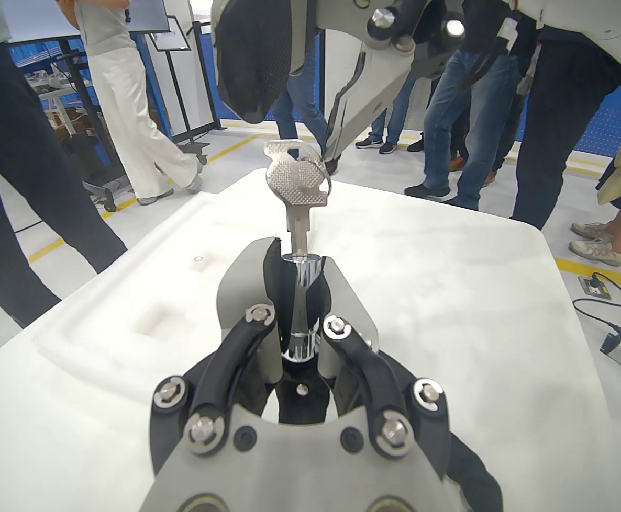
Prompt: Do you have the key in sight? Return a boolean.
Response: True

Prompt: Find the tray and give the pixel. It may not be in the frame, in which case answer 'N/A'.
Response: (99,321)

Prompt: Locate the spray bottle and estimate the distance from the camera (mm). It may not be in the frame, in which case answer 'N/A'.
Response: N/A

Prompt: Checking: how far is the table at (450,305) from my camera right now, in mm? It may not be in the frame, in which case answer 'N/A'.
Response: The depth is 309 mm.

